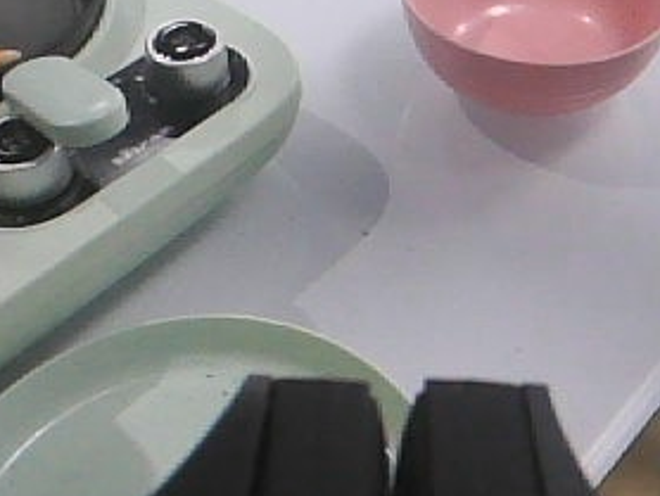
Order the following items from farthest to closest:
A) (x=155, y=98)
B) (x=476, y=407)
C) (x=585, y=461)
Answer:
(x=155, y=98)
(x=585, y=461)
(x=476, y=407)

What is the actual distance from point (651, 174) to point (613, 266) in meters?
0.064

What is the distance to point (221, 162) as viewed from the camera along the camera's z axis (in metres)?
0.477

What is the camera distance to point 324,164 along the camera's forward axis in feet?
1.805

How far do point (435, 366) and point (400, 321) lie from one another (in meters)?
0.027

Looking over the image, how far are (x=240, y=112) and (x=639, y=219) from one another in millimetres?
187

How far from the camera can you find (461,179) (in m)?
0.542

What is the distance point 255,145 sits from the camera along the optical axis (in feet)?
1.603

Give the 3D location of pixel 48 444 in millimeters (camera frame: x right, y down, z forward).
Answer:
(-103, 72, 441)

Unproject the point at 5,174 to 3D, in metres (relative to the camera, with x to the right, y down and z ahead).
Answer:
(-0.119, -0.027, 0.437)

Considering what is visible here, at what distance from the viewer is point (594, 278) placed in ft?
1.636

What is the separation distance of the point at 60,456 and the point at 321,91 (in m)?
0.234

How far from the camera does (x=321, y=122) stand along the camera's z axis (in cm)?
57.1

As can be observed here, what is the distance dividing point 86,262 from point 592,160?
0.245 m

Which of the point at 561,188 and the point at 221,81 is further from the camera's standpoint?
the point at 561,188

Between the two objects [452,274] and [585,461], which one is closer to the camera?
[585,461]

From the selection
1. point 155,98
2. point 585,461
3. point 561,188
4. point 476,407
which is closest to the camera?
point 476,407

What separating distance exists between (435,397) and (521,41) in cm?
50.3

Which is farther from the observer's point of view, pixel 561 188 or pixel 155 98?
pixel 561 188

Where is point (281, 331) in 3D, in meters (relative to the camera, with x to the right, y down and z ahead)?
(-0.019, 0.032, 0.455)

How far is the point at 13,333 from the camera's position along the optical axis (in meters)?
0.435

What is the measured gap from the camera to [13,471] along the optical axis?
433 mm

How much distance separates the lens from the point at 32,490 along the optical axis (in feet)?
1.408
